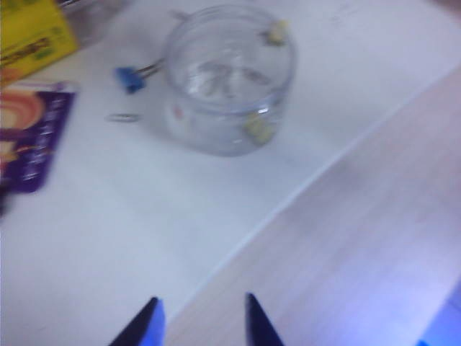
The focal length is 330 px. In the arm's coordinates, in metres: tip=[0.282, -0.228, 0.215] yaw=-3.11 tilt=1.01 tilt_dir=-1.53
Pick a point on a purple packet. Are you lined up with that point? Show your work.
Purple packet: pixel (32, 138)
Going straight down, the gripper lands at: (226, 338)
Error right in the image ≈ -0.166 m
Error up in the image ≈ 0.144 m
Image right, in the arm's axes = (cos(yaw), sin(yaw)) = (cos(-3.11), sin(-3.11)) = (-1.000, -0.032)
Image up, in the arm's axes = (-sin(yaw), cos(yaw)) = (0.032, -1.000)
Move = error right × image right + error up × image up = -0.166 × (-1.000, -0.032) + 0.144 × (0.032, -1.000) = (0.171, -0.139) m
New position = tip + move = (0.282, -0.228) + (0.171, -0.139) = (0.453, -0.367) m
Distance to move = √(0.171² + (-0.139)²) = 0.220 m
Lined up (within 0.02 m)? 0.220 ≥ 0.02, so no
